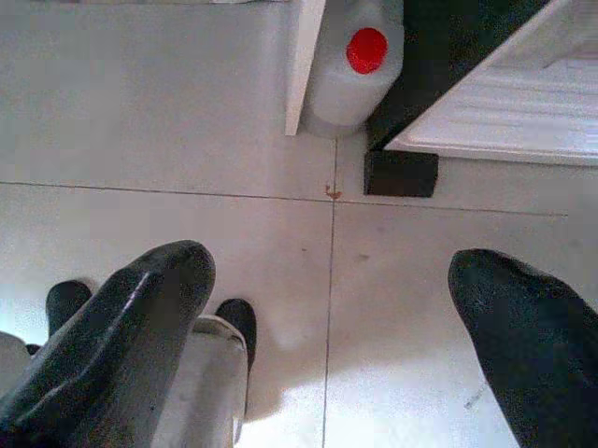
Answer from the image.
distance from camera to the red cap @ (355, 65): 41.3 cm
distance from camera to the surface at (177, 109): 60.5 cm
distance from camera to the surface at (218, 54): 61.8 cm
distance from camera to the surface at (494, 225): 65.1 cm
